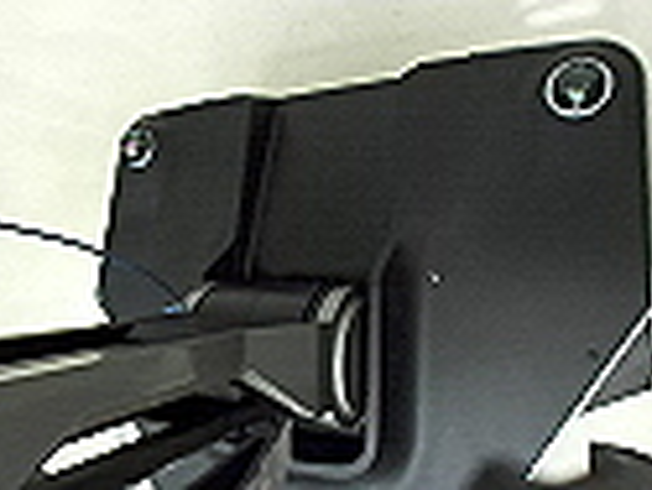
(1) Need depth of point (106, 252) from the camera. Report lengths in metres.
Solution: 0.626 metres.
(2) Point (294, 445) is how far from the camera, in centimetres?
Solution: 45.4 centimetres.
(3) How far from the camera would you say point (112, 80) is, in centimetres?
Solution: Approximately 108.8 centimetres.
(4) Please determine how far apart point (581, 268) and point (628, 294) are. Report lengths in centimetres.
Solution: Close to 4.0 centimetres.
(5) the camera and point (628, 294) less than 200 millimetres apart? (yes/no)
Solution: no
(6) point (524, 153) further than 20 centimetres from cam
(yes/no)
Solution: yes
